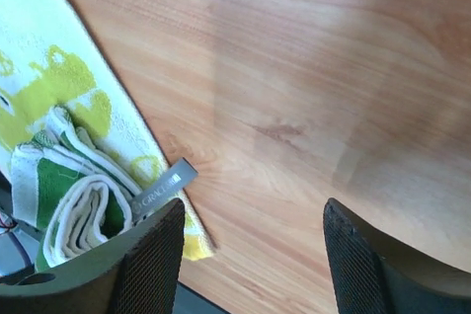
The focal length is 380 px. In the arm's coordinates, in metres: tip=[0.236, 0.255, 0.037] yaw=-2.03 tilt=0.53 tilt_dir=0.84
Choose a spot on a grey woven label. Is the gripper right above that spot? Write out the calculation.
Grey woven label: pixel (177, 177)
Spot straight below the gripper: (283, 169)
Offset right in the picture ≈ -0.060 m
Offset up in the picture ≈ -0.030 m
Picture right, in the arm's axes = (cos(yaw), sin(yaw)) = (cos(-2.03), sin(-2.03)) = (-0.443, -0.896)
Picture up, in the arm's axes = (-sin(yaw), cos(yaw)) = (0.896, -0.443)
Move = offset right * picture right + offset up * picture up = -0.060 * (-0.443, -0.896) + (-0.030) * (0.896, -0.443) = (0.000, 0.067) m
Target = tip + move = (0.236, 0.255) + (0.000, 0.067) = (0.236, 0.322) m
Distance to move = sqrt(0.000^2 + 0.067^2) = 0.067 m
Lined up (within 0.02 m)? 0.067 >= 0.02, so no
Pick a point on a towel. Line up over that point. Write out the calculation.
Towel: pixel (23, 57)
Spot straight below the gripper: (283, 169)
Offset right in the picture ≈ -0.159 m
Offset up in the picture ≈ 0.016 m
Picture right, in the arm's axes = (cos(yaw), sin(yaw)) = (cos(-2.03), sin(-2.03)) = (-0.443, -0.896)
Picture up, in the arm's axes = (-sin(yaw), cos(yaw)) = (0.896, -0.443)
Move = offset right * picture right + offset up * picture up = -0.159 * (-0.443, -0.896) + 0.016 * (0.896, -0.443) = (0.085, 0.135) m
Target = tip + move = (0.236, 0.255) + (0.085, 0.135) = (0.321, 0.390) m
Distance to move = sqrt(0.085^2 + 0.135^2) = 0.160 m
Already lined up (within 0.02 m)? 0.160 >= 0.02, so no
